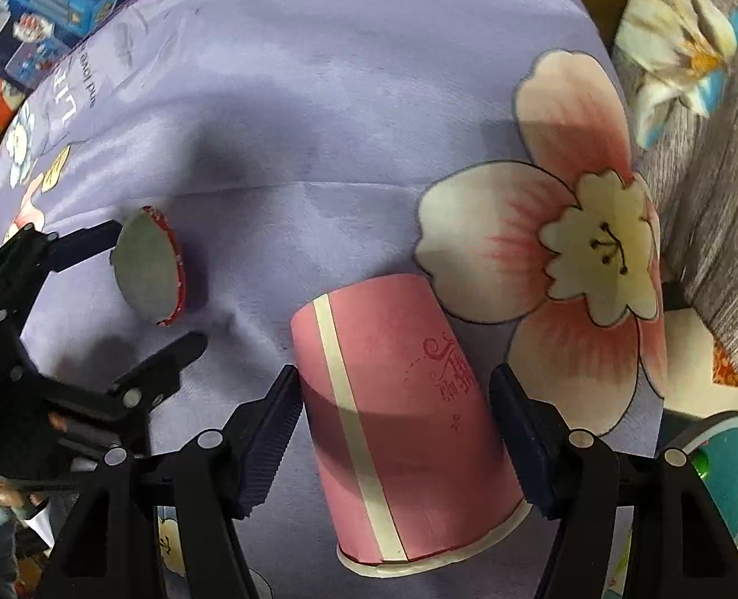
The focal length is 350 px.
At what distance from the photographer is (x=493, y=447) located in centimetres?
8.8

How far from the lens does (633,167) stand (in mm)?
111

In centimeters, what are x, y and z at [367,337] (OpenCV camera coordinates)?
(0.0, 1.0, 9.4)

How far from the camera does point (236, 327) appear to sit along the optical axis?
165mm

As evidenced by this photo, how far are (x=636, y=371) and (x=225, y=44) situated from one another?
0.30 metres

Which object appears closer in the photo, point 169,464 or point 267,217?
point 169,464

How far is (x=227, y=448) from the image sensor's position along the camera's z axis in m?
0.07

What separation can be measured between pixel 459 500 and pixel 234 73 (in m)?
0.24

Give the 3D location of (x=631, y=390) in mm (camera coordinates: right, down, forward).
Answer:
(107, 40, 110)

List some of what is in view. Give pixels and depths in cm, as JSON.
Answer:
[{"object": "lilac floral bedsheet", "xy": [317, 90], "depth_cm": 15.6}]

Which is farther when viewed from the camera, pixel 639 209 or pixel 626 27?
pixel 626 27

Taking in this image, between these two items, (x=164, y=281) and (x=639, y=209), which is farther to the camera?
(x=164, y=281)

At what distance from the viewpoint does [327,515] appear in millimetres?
146

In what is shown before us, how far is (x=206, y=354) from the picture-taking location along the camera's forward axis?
0.17m

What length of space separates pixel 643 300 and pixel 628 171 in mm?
54

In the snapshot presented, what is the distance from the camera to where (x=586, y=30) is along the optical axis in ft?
0.35

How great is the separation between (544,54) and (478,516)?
0.561 ft

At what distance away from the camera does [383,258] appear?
14.7 cm
